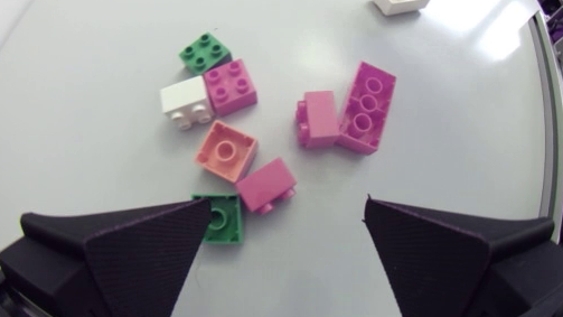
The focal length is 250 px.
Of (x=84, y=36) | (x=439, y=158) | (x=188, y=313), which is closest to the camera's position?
(x=188, y=313)

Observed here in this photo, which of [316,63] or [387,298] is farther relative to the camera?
[316,63]

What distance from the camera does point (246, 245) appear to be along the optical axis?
168 mm

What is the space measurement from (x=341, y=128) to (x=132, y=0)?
10.76 inches

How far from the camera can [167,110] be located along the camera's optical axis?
156 mm

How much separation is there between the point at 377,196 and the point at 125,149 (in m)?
0.201

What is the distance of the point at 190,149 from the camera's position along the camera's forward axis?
18.2cm

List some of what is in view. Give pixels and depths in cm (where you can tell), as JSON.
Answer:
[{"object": "small green brick", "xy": [217, 217]}, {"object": "large pink brick", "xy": [365, 108], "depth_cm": 17.8}]

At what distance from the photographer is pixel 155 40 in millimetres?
203

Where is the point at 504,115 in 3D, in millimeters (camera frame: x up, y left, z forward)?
(40, -243, 195)

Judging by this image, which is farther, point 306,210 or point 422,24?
point 422,24

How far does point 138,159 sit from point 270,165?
111 millimetres

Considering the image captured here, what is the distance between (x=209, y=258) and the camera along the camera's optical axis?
166 millimetres

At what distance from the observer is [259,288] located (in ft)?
0.531

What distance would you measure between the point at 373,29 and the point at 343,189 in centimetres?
15.4

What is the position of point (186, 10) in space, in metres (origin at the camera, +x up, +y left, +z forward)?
(0.146, 0.097, 0.211)

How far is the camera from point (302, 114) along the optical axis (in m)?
0.168

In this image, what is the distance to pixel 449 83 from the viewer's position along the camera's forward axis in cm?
20.0
